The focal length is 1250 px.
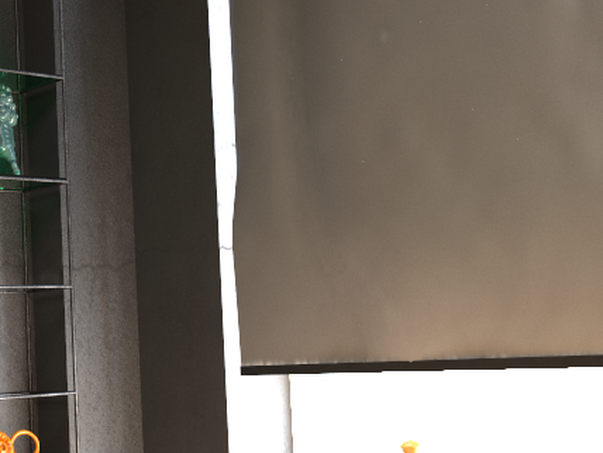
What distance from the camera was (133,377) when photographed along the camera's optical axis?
418 cm

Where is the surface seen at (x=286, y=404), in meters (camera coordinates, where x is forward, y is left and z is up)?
(4.07, 0.05, -0.58)

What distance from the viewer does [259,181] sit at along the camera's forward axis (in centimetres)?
381

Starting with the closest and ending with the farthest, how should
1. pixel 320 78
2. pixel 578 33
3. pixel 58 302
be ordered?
1. pixel 578 33
2. pixel 320 78
3. pixel 58 302

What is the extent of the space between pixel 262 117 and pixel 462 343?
3.29ft

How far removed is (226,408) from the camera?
3.89 m

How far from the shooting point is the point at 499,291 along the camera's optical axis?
3.17 meters

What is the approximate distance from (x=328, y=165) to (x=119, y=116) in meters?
0.99

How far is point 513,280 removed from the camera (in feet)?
10.3

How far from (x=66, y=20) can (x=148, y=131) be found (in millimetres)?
456

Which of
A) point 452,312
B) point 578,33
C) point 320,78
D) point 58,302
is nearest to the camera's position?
point 578,33

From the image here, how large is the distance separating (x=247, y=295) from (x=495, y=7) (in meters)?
1.19

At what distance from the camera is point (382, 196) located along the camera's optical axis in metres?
3.41

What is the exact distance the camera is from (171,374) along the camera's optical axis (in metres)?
4.08

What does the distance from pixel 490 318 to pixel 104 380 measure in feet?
4.84

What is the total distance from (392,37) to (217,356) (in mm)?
1164

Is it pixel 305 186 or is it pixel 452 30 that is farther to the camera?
pixel 305 186

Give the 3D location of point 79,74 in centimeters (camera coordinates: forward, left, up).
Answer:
(415, 74, 51)

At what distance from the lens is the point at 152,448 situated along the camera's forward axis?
414cm

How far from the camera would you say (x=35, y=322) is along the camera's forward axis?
4127 millimetres

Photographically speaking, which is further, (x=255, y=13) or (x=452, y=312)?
(x=255, y=13)

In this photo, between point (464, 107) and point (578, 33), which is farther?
point (464, 107)

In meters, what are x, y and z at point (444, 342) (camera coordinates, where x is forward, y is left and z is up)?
(3.29, -0.38, -0.30)
